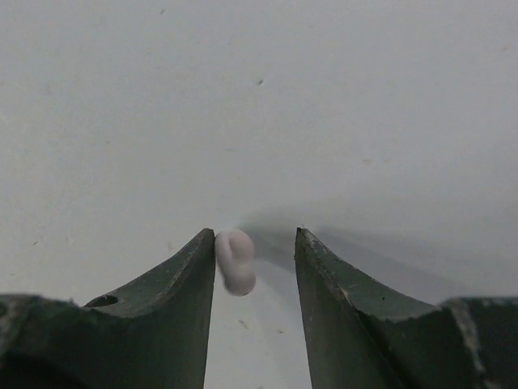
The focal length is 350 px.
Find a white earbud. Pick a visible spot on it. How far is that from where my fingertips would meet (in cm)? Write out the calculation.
Where the fingertips would meet: pixel (254, 236), depth ≈ 14.9 cm
White earbud: pixel (235, 250), depth ≈ 15.8 cm
Ahead = object depth - fingertip depth = 15.8 - 14.9 = 0.9 cm
Right of the fingertips ≈ -0.9 cm
Down from the fingertips ≈ 0.8 cm
Straight-line distance = sqrt(ahead^2 + right^2 + down^2) = sqrt(0.9^2 + (-0.9)^2 + 0.8^2) = 1.5 cm
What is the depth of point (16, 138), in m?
0.157
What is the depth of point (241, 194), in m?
0.152
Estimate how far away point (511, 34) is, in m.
0.128
